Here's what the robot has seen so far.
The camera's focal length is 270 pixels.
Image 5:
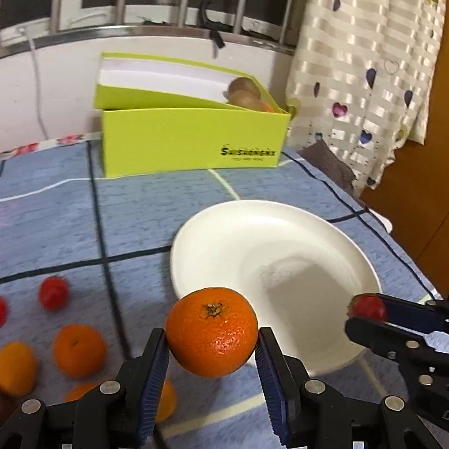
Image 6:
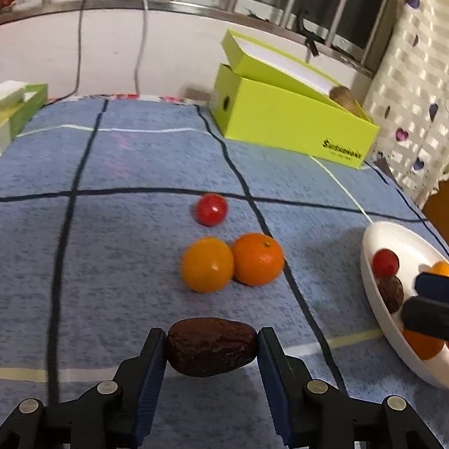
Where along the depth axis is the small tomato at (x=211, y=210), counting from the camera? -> 20.7 cm
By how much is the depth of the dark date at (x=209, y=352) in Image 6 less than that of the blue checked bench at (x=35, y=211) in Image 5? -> 16.1 cm
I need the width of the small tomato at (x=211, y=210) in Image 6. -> 2.6 cm
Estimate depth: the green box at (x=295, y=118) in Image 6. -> 34.6 cm
